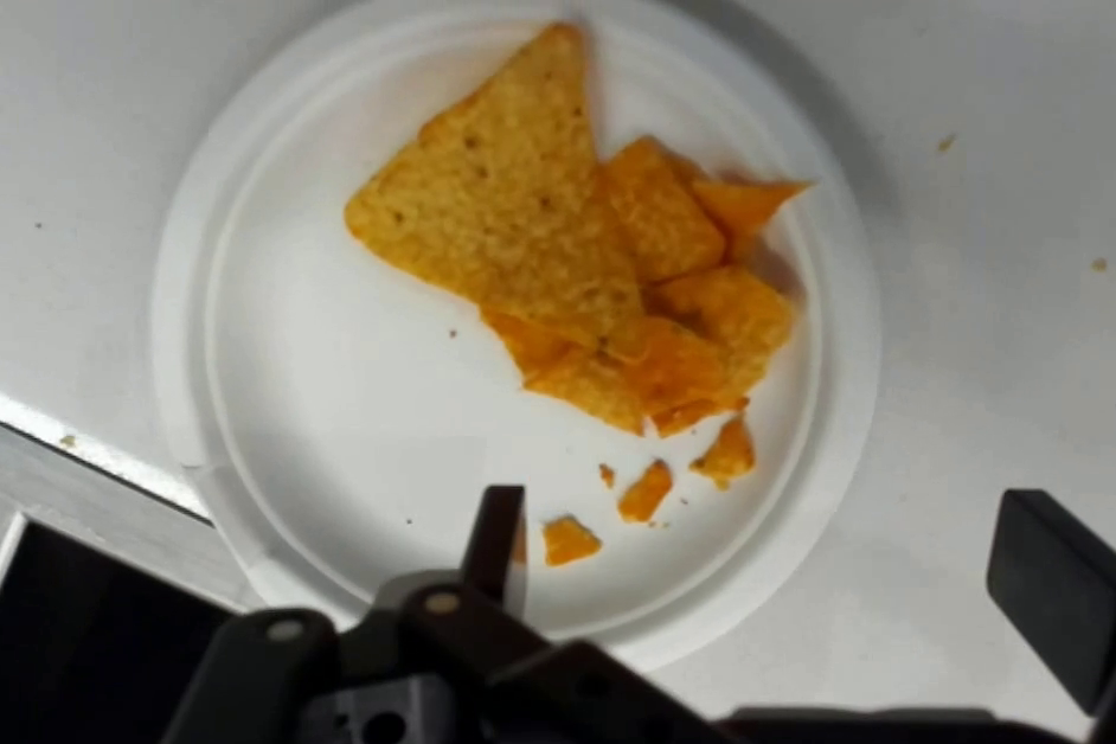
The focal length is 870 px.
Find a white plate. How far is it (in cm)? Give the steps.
Location: (347, 418)
Edges: (159, 264), (878, 367)
Span in the image = sqrt((878 - 159)^2 + (367 - 264)^2) = 726 px
True span ≈ 15.6 cm
Depth = focal length * true span / span in the image = 870 * 15.6 / 726 = 18.7 cm
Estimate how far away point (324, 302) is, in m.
0.19
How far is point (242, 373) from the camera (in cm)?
19.1
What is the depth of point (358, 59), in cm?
17.1
